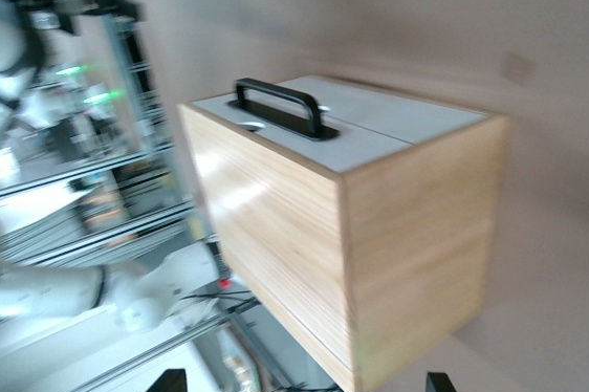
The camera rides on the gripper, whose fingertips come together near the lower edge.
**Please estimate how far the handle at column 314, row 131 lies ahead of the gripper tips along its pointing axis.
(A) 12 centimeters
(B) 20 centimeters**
B

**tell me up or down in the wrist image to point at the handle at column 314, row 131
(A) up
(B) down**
A

